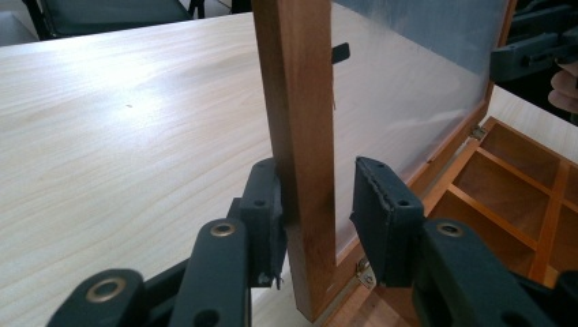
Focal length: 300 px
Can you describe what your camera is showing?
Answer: A dark gripper's jaws are on either side of the edge of a raised lid with a clear panel, on a brown compartmented box sitting on a pale table.
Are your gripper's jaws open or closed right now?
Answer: They are open, with one jaw on each side of the edge of the lid.
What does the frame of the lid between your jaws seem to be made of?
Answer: Brown wood
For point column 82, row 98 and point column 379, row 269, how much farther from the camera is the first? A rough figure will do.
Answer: ~17 cm
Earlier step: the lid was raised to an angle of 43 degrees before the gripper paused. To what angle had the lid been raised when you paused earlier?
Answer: The lid had been raised to 43 degrees.
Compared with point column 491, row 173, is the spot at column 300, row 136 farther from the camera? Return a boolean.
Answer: false
